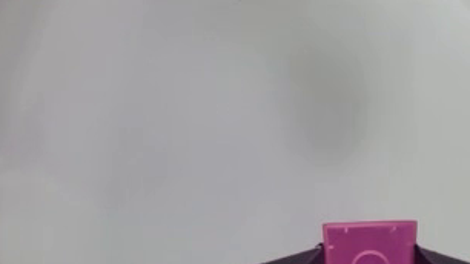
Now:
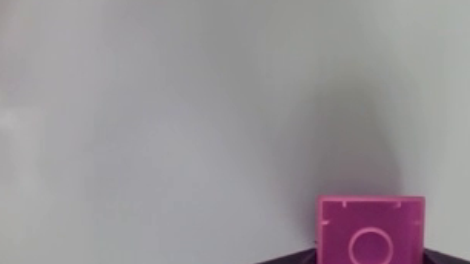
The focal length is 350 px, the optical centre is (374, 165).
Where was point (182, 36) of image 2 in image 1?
[168, 160]
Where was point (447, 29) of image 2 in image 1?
[380, 156]
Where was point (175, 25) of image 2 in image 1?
[162, 149]
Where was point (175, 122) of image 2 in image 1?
[170, 233]
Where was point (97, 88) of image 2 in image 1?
[103, 196]
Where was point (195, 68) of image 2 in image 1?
[181, 190]
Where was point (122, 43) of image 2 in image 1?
[120, 159]
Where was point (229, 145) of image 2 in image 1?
[212, 254]
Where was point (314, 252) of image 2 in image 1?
on the gripper
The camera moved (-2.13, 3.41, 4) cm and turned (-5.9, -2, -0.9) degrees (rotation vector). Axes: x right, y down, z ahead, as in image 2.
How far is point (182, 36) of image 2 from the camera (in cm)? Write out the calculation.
Match in image 1: (168, 160)
Lens distortion: too large to triangulate
Depth by eye ≈ 12.6 cm
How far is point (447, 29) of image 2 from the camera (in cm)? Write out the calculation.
Match in image 1: (380, 156)
Lens distortion: too large to triangulate
Depth by eye ≈ 13.7 cm
